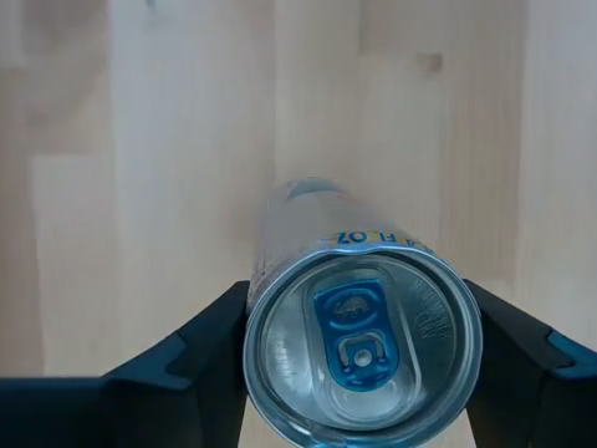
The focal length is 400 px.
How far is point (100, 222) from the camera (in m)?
0.23
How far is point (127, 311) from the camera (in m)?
0.24
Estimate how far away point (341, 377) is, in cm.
8.1
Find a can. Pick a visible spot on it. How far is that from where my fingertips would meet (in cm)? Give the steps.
Where the fingertips would meet: pixel (338, 298), depth ≈ 11.0 cm
Can: pixel (362, 354), depth ≈ 8.2 cm
Ahead = object depth - fingertip depth = 8.2 - 11.0 = -2.8 cm
Right of the fingertips ≈ 0.2 cm
Down from the fingertips ≈ 0.7 cm
Total distance = sqrt(ahead^2 + right^2 + down^2) = sqrt((-2.8)^2 + 0.2^2 + 0.7^2) = 2.9 cm
